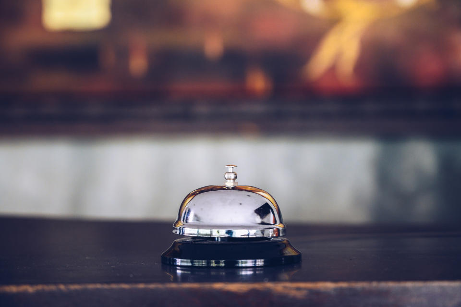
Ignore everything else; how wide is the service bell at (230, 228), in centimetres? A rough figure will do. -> 7 cm
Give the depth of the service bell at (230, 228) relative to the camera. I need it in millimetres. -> 514 mm
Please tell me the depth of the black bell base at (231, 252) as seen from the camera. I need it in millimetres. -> 519 mm
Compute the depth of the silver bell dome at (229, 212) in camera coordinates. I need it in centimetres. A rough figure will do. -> 52 cm
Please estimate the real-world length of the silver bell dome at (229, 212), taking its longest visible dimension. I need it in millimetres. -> 62 mm
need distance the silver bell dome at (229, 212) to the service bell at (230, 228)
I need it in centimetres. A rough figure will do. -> 1 cm
